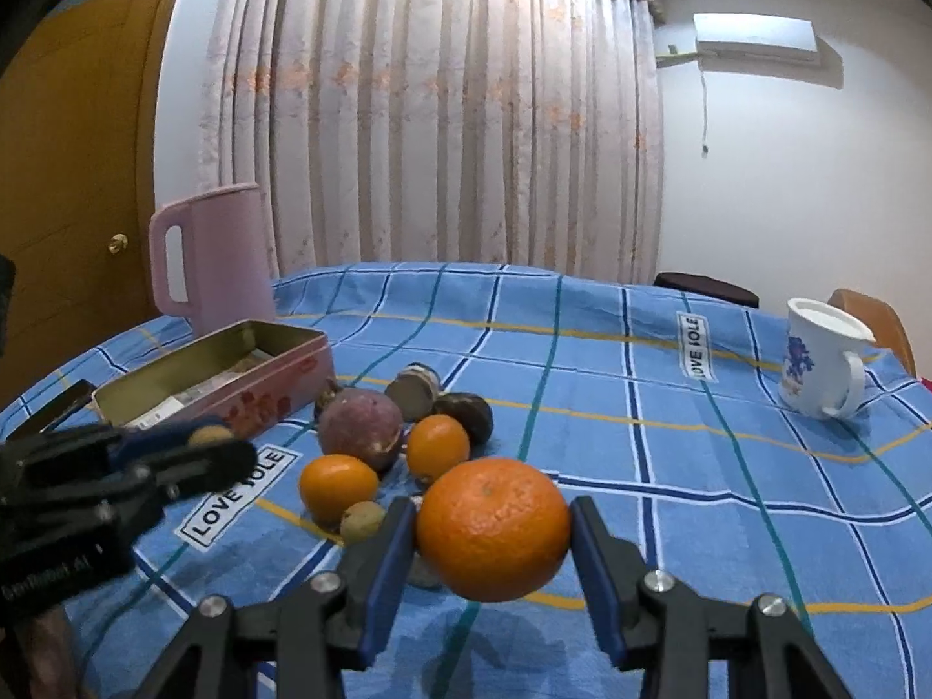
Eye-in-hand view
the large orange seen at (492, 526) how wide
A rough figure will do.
42mm
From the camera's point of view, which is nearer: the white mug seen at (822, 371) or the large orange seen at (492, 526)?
The large orange
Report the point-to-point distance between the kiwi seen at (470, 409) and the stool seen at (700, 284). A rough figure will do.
2113mm
